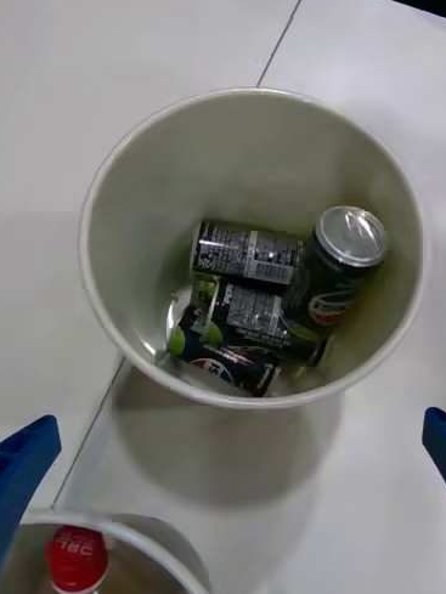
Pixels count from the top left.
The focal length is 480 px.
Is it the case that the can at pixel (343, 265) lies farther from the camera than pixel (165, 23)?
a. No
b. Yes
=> a
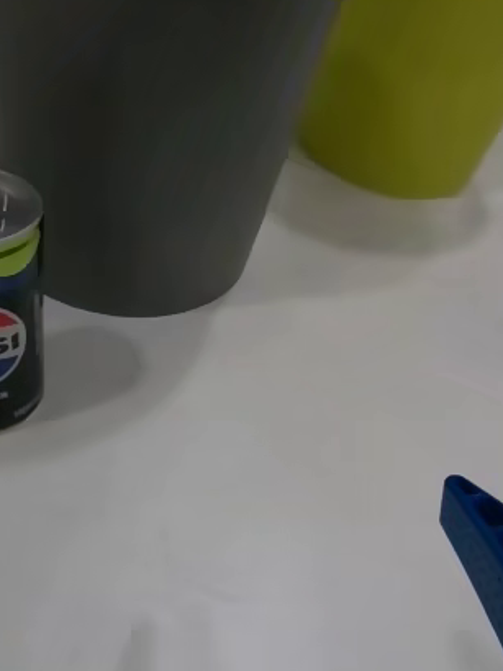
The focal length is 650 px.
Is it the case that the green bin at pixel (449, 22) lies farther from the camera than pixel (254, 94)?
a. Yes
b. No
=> a
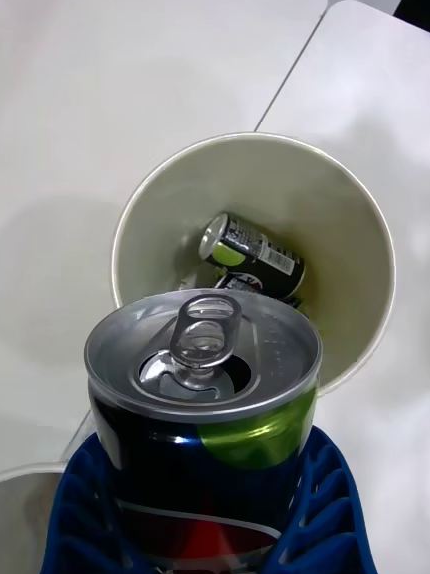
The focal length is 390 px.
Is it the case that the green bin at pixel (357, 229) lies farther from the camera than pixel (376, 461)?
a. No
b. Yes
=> a
